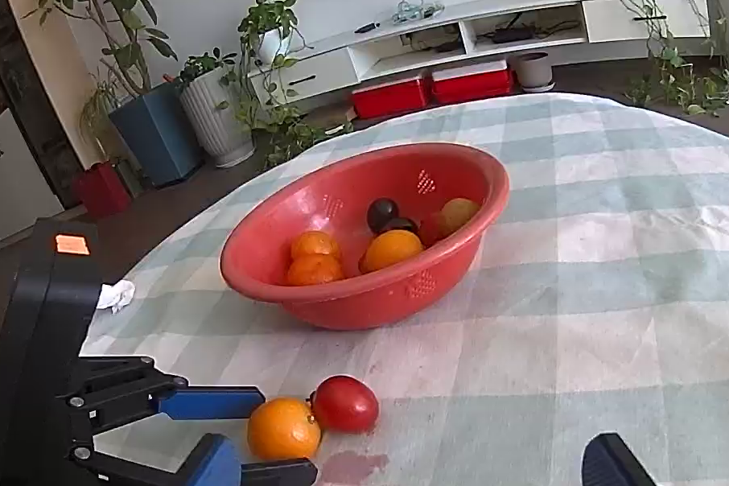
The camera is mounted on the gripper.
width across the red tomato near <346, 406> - 3 cm.
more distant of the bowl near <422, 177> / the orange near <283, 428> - The bowl.
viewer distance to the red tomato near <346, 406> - 23 cm.
